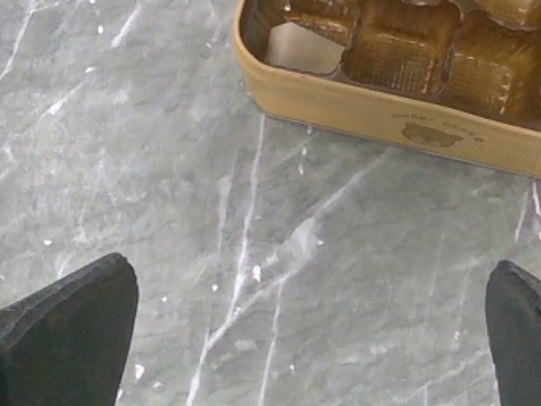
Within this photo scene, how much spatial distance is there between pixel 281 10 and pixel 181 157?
83 millimetres

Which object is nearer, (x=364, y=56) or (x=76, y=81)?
(x=364, y=56)

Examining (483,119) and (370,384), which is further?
(370,384)

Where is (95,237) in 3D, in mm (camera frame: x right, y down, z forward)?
(-79, 15, 322)

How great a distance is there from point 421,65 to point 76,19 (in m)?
0.168

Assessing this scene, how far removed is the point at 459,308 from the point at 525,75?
0.366 feet

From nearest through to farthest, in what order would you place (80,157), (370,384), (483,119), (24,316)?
(24,316), (483,119), (370,384), (80,157)

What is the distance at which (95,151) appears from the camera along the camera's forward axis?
1.079 ft

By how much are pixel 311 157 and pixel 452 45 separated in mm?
83

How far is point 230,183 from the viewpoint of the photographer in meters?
0.324

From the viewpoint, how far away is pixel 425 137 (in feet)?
0.990

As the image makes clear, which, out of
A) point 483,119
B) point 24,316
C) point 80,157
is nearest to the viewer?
point 24,316

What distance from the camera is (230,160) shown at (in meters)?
0.326

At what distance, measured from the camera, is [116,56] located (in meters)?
0.336

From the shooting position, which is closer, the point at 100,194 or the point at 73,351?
the point at 73,351

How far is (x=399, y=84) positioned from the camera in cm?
31.6

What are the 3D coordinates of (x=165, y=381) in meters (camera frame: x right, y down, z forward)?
(-0.045, 0.079, 0.310)

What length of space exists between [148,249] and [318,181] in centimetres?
8.4

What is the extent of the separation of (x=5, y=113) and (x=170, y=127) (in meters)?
0.077

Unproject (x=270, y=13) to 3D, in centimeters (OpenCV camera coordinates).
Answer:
(0.1, -8.3, 29.9)

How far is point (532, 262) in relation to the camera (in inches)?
12.34

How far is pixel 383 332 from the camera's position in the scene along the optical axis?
0.310 metres

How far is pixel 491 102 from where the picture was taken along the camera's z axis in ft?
1.037
